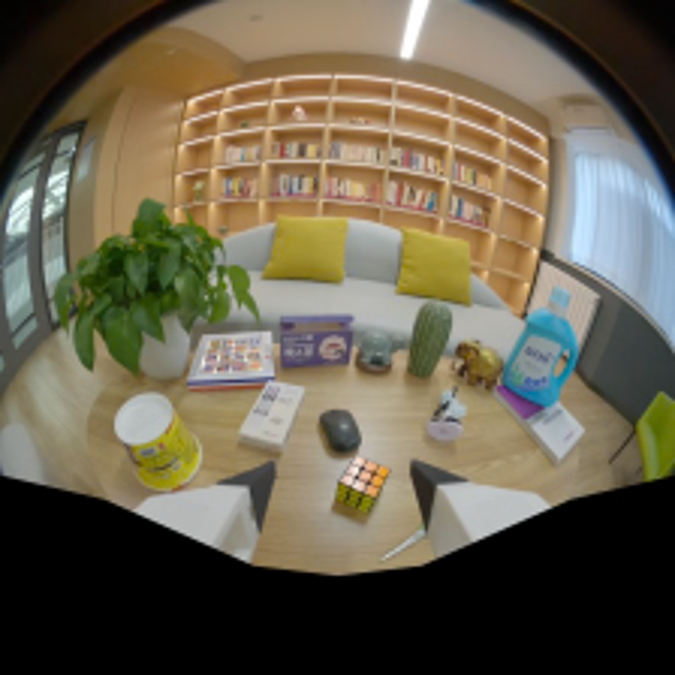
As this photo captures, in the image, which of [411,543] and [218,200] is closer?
[411,543]

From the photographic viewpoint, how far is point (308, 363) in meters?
0.584

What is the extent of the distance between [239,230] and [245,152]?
3.006 ft

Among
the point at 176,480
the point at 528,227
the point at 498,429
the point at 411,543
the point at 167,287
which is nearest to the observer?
the point at 411,543

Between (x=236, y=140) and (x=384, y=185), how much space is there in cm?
169.2

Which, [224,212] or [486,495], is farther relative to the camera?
[224,212]

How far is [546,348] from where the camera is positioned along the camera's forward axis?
1.458 feet

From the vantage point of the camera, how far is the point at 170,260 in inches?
13.38

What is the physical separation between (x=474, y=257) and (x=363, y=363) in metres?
2.533

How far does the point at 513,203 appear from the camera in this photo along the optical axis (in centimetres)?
191.8

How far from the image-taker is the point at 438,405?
501 mm

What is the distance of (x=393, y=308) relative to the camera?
108.0 cm

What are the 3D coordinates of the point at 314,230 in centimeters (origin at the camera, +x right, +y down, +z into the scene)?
(-11.8, -56.7, 128.7)

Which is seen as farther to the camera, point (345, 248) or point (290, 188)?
point (290, 188)

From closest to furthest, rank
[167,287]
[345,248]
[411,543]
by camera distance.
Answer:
[411,543], [167,287], [345,248]

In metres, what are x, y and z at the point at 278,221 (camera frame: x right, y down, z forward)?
(-0.319, -0.640, 1.305)

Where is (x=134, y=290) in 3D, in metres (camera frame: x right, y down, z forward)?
(-0.335, -0.080, 0.331)

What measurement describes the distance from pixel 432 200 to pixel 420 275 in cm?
150.2

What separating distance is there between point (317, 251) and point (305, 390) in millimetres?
932

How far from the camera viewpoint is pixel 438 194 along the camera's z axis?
2166mm

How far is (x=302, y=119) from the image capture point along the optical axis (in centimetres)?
182.6

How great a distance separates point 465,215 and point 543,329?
90.10 inches

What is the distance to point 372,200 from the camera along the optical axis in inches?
90.14
